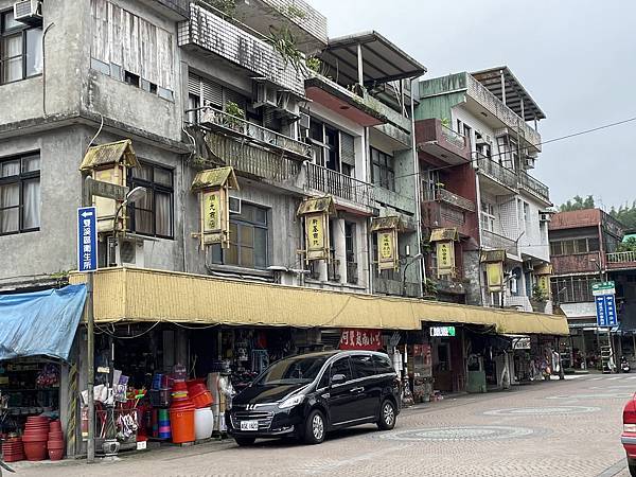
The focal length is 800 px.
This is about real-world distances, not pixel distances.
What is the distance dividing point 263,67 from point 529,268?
2900cm

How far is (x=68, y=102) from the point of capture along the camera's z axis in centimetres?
1697

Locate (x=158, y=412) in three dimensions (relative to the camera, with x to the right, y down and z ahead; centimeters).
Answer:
(-350, 382, 1762)

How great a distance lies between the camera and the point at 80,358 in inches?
627

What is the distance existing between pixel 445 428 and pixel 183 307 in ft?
21.5

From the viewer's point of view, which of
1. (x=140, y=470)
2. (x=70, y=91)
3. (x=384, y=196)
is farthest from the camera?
(x=384, y=196)

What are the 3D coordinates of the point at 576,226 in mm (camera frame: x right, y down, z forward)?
(19393, -916, 60406)

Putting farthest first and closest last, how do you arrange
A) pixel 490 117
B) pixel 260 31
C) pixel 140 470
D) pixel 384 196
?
1. pixel 490 117
2. pixel 384 196
3. pixel 260 31
4. pixel 140 470

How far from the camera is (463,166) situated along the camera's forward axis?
39.0m

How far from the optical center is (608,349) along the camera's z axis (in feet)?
178

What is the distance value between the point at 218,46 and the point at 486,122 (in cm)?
2474

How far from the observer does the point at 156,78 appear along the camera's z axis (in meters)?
19.3

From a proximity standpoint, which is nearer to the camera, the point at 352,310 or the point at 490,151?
the point at 352,310

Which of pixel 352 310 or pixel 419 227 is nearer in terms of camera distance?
pixel 352 310

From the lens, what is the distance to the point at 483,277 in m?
38.6

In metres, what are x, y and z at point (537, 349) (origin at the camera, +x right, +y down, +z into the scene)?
(12.53, 6.31, 45.81)

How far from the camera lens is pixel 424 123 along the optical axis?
34.4 metres

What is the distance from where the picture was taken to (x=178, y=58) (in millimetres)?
20078

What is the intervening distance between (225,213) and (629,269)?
45.8 meters

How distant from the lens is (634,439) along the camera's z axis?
932 centimetres

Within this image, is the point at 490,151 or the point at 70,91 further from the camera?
the point at 490,151

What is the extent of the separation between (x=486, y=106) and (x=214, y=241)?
24987 millimetres

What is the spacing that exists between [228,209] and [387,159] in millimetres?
15745
